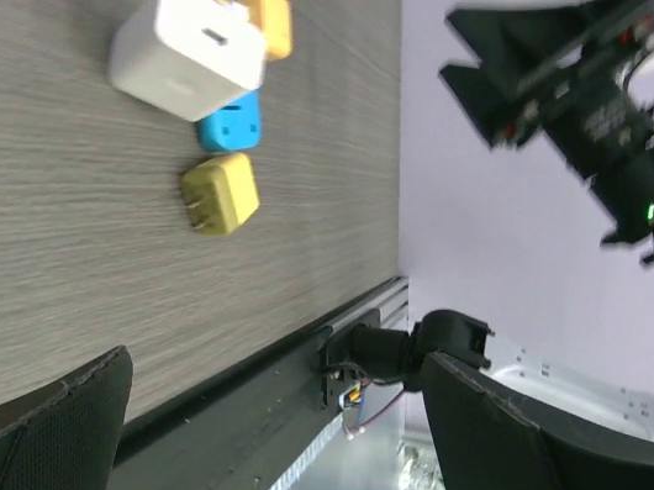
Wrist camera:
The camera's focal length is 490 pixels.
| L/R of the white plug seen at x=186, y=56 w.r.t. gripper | Left |
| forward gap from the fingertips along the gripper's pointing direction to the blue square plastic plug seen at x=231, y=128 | 0.201 m |
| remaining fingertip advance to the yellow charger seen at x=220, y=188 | 0.153 m |
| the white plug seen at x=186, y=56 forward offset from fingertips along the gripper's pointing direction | 0.132 m |
